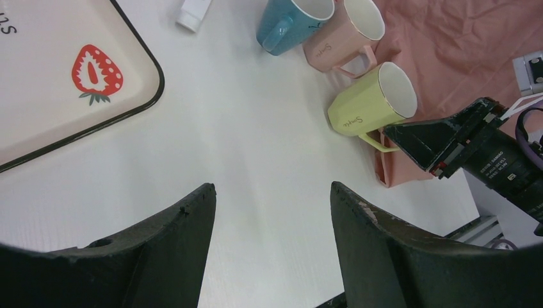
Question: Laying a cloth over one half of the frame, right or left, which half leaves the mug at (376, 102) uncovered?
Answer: Left.

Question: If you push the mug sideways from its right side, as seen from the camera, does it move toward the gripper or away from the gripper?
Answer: Toward the gripper.

